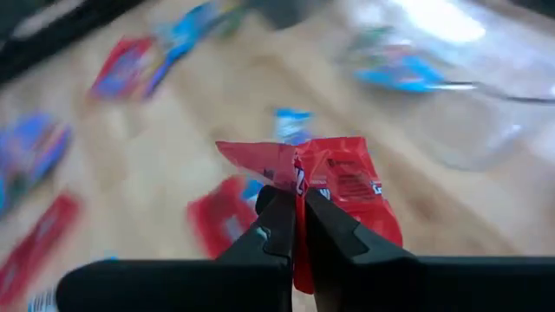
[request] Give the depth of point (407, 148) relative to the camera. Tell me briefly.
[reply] Close to 253 mm.
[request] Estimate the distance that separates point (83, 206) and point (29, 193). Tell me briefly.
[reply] Straight line: 89 mm.
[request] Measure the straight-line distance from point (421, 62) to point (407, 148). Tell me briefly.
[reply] Estimated: 98 mm.
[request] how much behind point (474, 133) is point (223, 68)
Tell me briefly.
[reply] Just about 117 mm.
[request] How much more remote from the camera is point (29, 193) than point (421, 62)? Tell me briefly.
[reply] Around 52 mm, I think.
